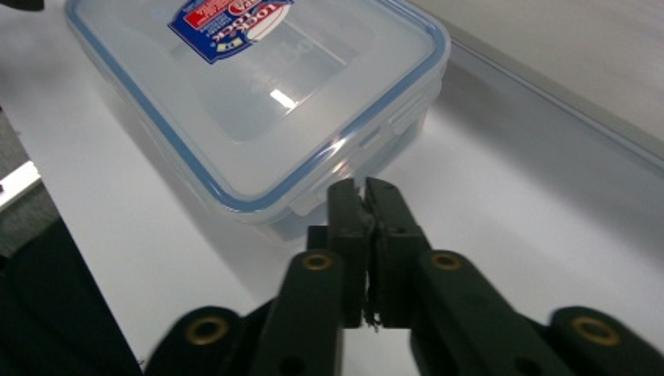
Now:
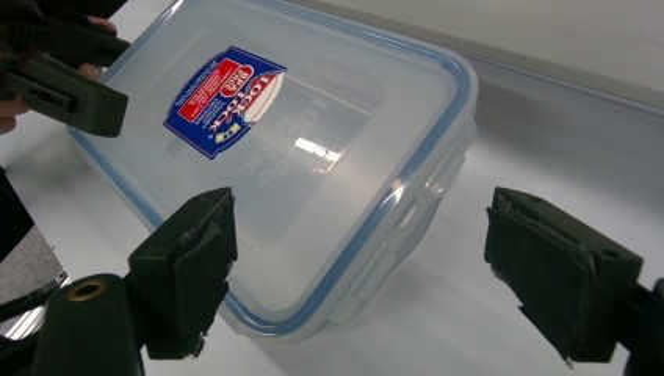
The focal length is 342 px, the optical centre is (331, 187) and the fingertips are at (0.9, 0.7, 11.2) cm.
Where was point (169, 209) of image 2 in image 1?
[166, 106]
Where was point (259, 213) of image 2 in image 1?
[244, 116]
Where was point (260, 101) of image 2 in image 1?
[264, 24]
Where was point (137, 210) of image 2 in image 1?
[130, 98]
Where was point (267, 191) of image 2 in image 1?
[254, 100]
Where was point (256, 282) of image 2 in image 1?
[229, 170]
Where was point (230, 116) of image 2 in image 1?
[235, 31]
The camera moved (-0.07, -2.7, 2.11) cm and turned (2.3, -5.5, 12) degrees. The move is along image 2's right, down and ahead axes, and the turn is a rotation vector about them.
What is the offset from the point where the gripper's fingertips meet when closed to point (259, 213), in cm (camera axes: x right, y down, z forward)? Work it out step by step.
Same point in image 1: (244, 116)
Lens distortion: small
Without the rotation = (244, 116) rotated by (-2.3, 5.5, -12) degrees = (267, 147)
Disparity in y = 147 - 213 = -66 px
Pixels from centre = 147 - 187 = -40 px
Depth = (focal length * move down - pixels from centre * move ahead) / disparity = (342 * (-2.7) - (-40) * 2.11) / (-66) = (-923.4 - (-84.4)) / (-66) = -839 / (-66) = 12.7 cm
Right of the camera = (x - centre x) * depth / focal length = (259 - 331) * 12.7 / 342 = -2.7 cm
Down from the camera = (y - centre y) * depth / focal length = (213 - 187) * 12.7 / 342 = 1.0 cm
From the fingertips = (right, down, depth) - fingertips = (-2.7, 1.0, 12.7) - (0.9, 0.7, 11.2) = (-3.6, 0.3, 1.5) cm
Would closing now pinch that exact spot? maybe
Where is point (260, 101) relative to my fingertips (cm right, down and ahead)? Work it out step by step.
Same point in image 1: (264, 24)
Lens distortion: small
Without the rotation = (264, 24) rotated by (-2.3, 5.5, -12) degrees = (268, 57)
Disparity in y = 57 - 101 = -44 px
Pixels from centre = 57 - 187 = -130 px
Depth = (focal length * move down - pixels from centre * move ahead) / disparity = (342 * (-2.7) - (-130) * 2.11) / (-44) = (-923.4 - (-274.3)) / (-44) = -649.1 / (-44) = 14.8 cm
Right of the camera = (x - centre x) * depth / focal length = (260 - 331) * 14.8 / 342 = -3.1 cm
Down from the camera = (y - centre y) * depth / focal length = (101 - 187) * 14.8 / 342 = -3.7 cm
From the fingertips = (right, down, depth) - fingertips = (-3.1, -3.7, 14.8) - (0.9, 0.7, 11.2) = (-4.0, -4.4, 3.6) cm
Would closing now pinch that exact spot? no
